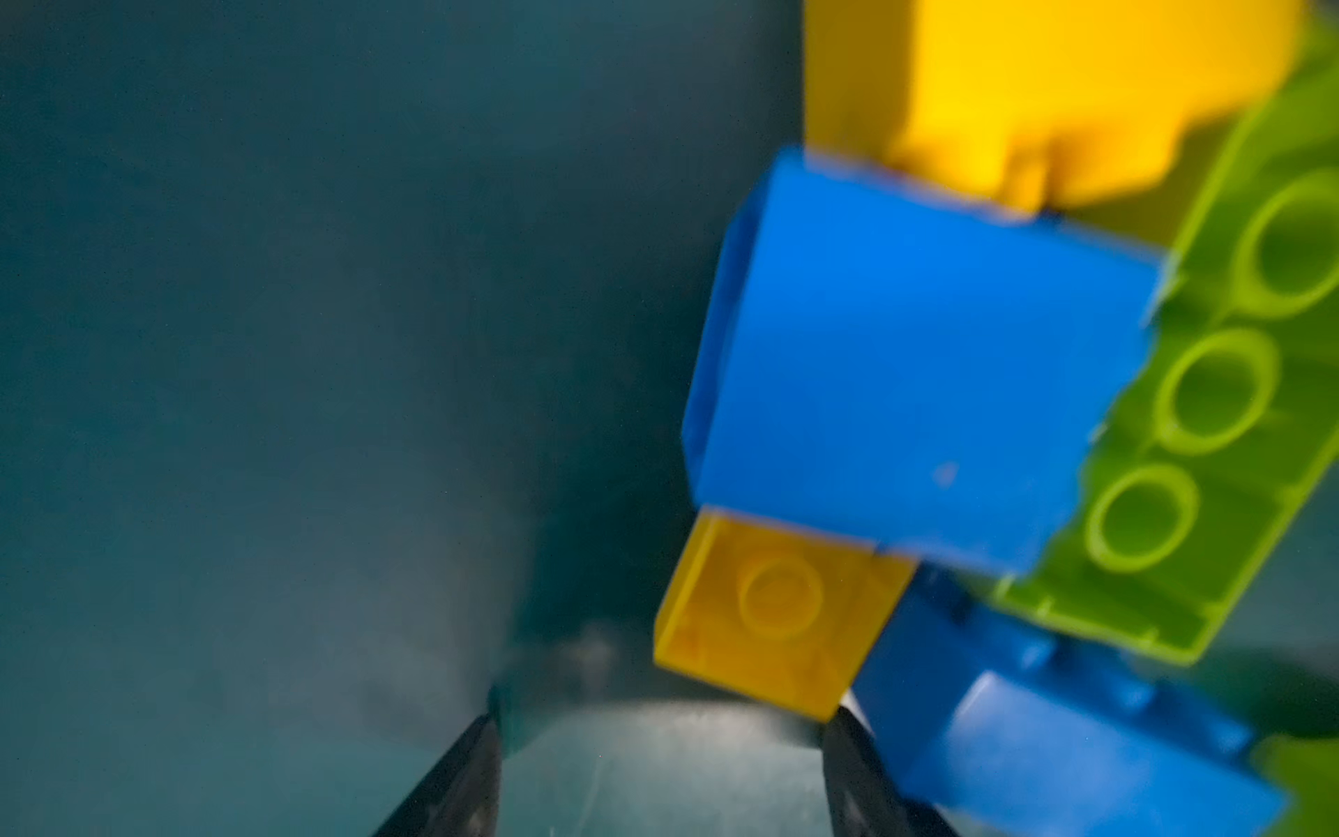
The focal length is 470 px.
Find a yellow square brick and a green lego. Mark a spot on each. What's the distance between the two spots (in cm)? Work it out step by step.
Yellow square brick: pixel (778, 605), depth ~ 7.6 cm
Green lego: pixel (1211, 455), depth ~ 6.1 cm
Offset across the image ~ 5.7 cm
Depth offset = 7.6 - 6.1 = 1.5 cm
Total distance = sqrt(offset across the image**2 + depth offset**2) = sqrt(5.7**2 + 1.5**2) = 5.9 cm
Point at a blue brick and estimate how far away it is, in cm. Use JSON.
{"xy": [1025, 734], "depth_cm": 6.0}
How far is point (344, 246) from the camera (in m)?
0.07
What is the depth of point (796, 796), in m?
0.10
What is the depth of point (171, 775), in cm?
10.0
